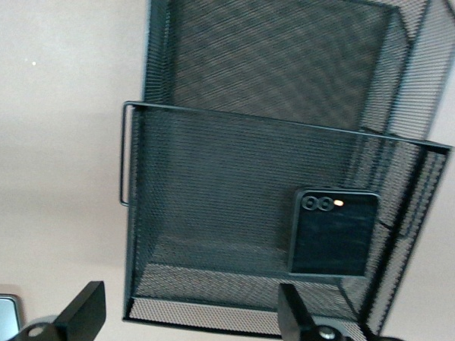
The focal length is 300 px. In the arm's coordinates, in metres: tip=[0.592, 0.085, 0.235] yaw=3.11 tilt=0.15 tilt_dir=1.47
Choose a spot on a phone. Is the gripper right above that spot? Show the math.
Phone: pixel (334, 220)
Going straight down, the gripper lands at: (205, 181)
Gap right in the image ≈ 0.116 m
Gap up in the image ≈ 0.001 m
Image right, in the arm's axes = (cos(yaw), sin(yaw)) = (cos(3.11), sin(3.11)) = (-1.000, 0.032)
Image up, in the arm's axes = (-sin(yaw), cos(yaw)) = (-0.032, -1.000)
Move = gap right × image right + gap up × image up = 0.116 × (-1.000, 0.032) + 0.001 × (-0.032, -1.000) = (-0.116, 0.003) m
Target = tip + move = (0.592, 0.085) + (-0.116, 0.003) = (0.476, 0.088) m
Distance to move = √((-0.116)² + 0.003²) = 0.116 m
Lined up (within 0.02 m)? 0.116 ≥ 0.02, so no
